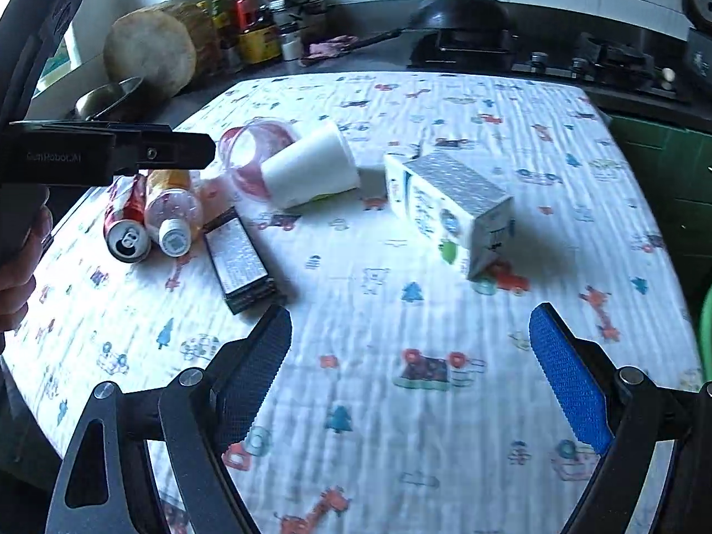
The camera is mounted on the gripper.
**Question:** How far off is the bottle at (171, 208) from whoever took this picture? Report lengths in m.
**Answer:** ~0.264 metres.

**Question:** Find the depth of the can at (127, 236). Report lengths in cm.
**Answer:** ~26.5 centimetres.

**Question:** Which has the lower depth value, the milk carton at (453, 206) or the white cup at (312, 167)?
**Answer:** The milk carton.

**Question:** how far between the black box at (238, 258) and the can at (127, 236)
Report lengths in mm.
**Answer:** ~147 millimetres.

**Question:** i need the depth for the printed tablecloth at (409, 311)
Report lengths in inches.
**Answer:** ~9.6 inches.

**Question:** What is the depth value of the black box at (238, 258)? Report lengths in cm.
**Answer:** ~26.3 centimetres.

